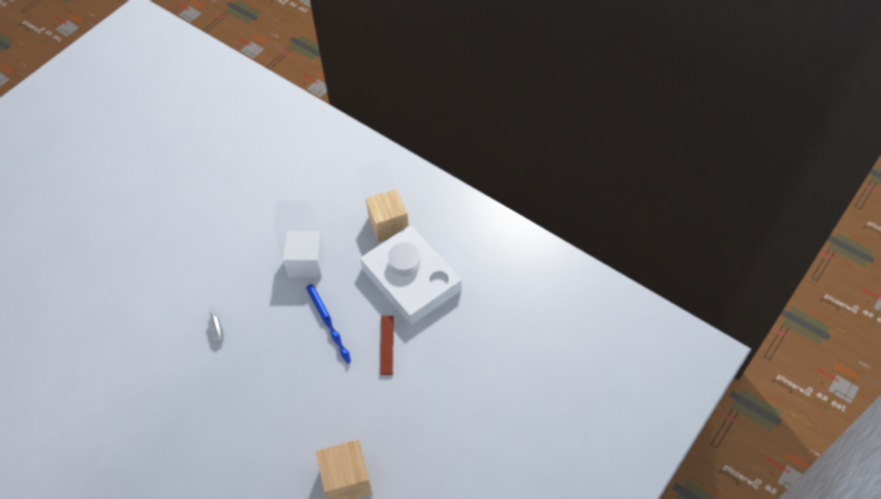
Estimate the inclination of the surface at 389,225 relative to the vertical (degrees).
1 deg
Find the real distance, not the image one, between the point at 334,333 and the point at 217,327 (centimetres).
13.7 centimeters
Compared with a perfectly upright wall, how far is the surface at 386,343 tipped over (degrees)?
89 deg
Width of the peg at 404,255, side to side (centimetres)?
3.9 centimeters
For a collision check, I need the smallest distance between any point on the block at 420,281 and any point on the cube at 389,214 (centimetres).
0.6 centimeters
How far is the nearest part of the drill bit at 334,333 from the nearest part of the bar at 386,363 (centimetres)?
3.3 centimeters
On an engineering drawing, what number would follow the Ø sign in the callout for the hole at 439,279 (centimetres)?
2.3 centimeters
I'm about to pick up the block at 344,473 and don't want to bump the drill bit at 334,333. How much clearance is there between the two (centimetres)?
10.9 centimeters
